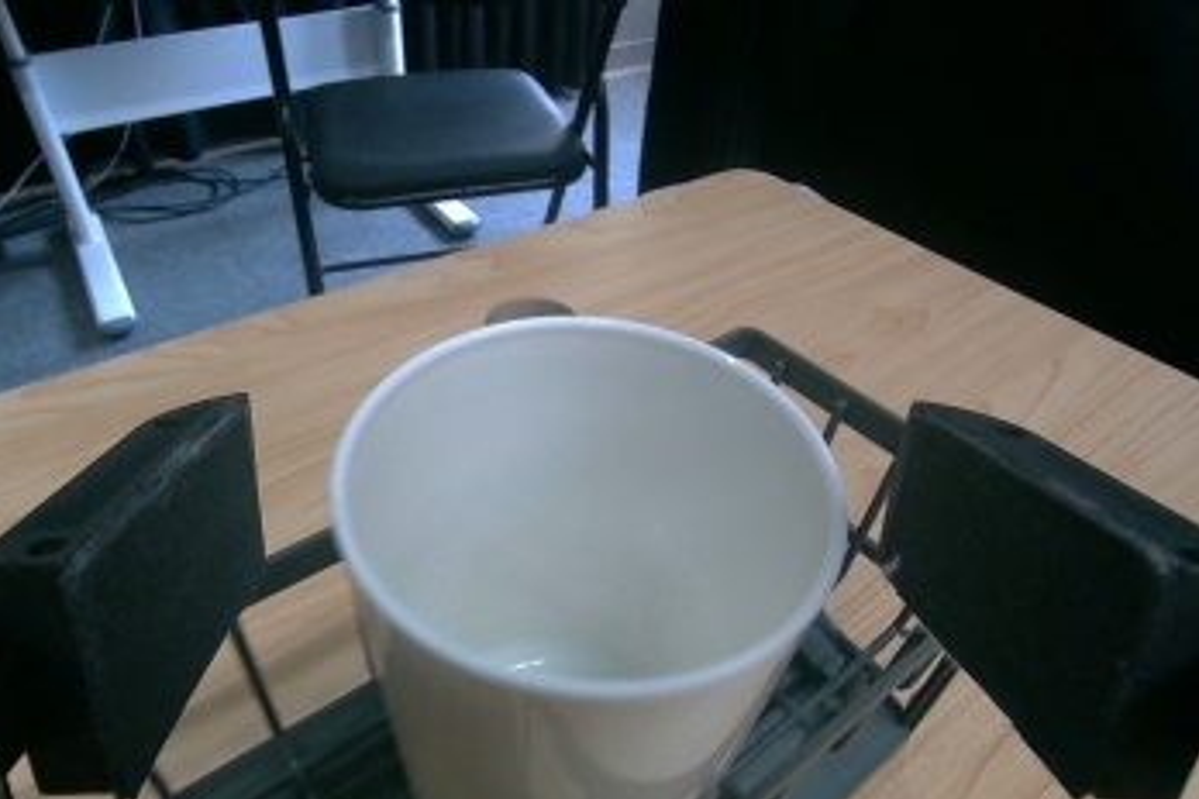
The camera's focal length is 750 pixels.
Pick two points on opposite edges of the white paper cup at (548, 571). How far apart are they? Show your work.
Actual size ≈ 5.7 cm
Opposite edges: (349, 571), (838, 571)
Size in pixels = 838 - 349 = 489 px
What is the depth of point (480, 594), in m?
0.151
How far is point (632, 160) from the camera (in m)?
1.955
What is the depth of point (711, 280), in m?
0.422
